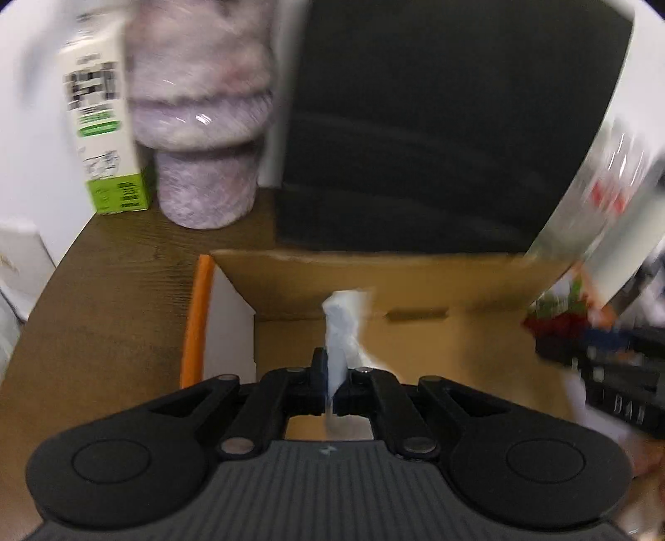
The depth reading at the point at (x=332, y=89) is 0.191 m.
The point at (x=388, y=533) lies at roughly 0.035 m from the camera.
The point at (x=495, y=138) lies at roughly 0.202 m from the camera.
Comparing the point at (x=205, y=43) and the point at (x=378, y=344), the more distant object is the point at (x=378, y=344).
